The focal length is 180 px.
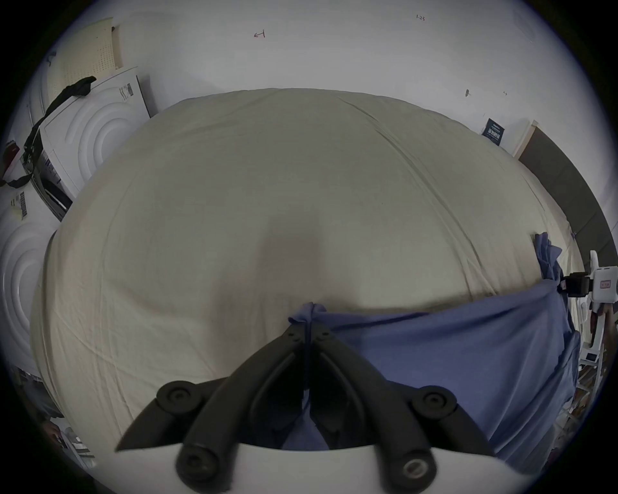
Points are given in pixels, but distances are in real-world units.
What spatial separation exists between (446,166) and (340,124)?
0.203 m

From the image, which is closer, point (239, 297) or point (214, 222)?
point (239, 297)

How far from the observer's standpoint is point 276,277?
5.20 inches

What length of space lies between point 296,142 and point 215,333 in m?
0.249

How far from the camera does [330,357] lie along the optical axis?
0.235ft

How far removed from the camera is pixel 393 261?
14.1 centimetres

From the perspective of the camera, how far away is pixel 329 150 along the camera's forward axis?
0.730 feet

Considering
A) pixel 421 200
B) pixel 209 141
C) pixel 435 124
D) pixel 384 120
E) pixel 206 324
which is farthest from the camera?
pixel 435 124

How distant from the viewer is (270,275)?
0.133 metres

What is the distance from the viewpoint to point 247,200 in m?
0.171

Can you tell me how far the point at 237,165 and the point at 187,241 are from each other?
114mm

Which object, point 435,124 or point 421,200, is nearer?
point 421,200

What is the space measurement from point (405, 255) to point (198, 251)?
179mm

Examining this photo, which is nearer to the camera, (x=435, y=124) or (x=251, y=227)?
(x=251, y=227)

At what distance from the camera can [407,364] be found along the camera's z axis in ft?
0.329

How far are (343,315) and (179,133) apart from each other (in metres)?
0.459

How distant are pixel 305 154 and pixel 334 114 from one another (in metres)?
0.191

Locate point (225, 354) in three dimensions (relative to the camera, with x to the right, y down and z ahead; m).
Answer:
(-0.057, 0.072, 0.102)

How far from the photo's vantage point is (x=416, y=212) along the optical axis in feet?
0.562

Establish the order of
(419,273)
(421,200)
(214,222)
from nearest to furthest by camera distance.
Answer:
(419,273) < (214,222) < (421,200)

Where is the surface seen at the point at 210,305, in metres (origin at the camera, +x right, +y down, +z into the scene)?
(-0.074, 0.042, 0.119)

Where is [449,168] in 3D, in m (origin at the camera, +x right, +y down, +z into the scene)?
(0.243, -0.139, 0.236)

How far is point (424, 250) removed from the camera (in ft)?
0.485
